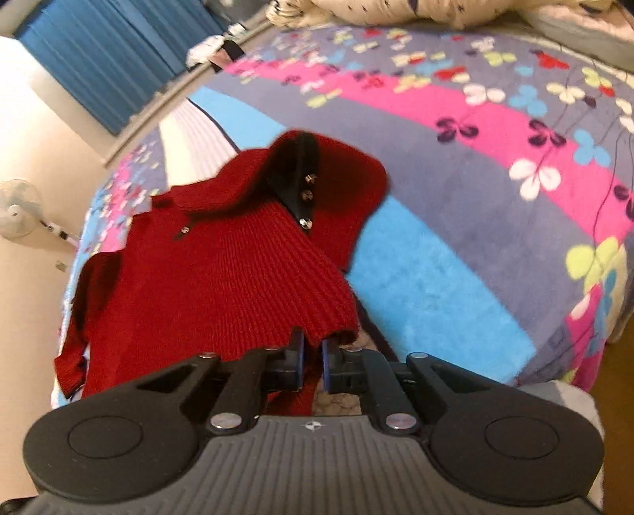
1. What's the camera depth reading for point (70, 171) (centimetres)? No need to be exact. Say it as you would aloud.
One hundred fifty centimetres
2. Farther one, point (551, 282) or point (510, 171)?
Point (510, 171)
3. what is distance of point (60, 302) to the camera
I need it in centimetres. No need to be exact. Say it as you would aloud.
One hundred forty-four centimetres
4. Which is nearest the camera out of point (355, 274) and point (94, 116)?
Point (355, 274)
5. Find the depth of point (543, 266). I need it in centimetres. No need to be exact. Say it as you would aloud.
Twenty-one centimetres
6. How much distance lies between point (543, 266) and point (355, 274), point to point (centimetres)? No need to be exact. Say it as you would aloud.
Nineteen centimetres
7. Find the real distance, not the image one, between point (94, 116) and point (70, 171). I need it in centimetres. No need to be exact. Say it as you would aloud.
Seventy-three centimetres
